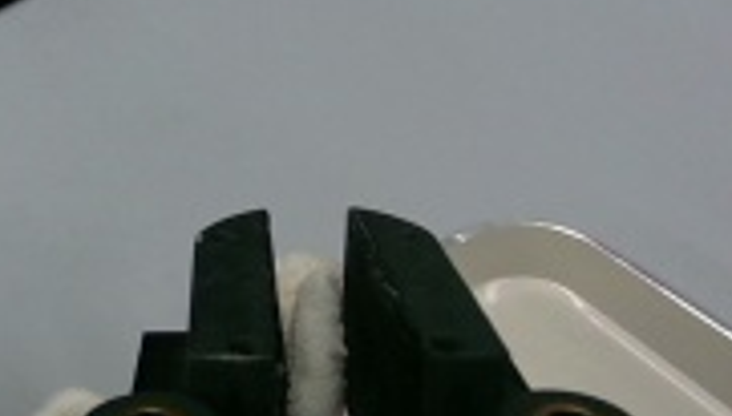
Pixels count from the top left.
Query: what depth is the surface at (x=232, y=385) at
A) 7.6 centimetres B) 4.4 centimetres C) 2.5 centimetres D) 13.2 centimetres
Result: A
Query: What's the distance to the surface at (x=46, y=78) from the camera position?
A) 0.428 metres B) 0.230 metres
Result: A
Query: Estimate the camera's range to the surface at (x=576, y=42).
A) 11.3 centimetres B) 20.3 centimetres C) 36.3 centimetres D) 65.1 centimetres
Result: C
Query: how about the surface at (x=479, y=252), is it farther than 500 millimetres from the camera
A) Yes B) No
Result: B
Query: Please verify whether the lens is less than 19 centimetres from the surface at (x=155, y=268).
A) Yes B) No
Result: B
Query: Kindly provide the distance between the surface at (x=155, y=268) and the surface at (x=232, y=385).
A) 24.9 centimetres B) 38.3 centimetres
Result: A
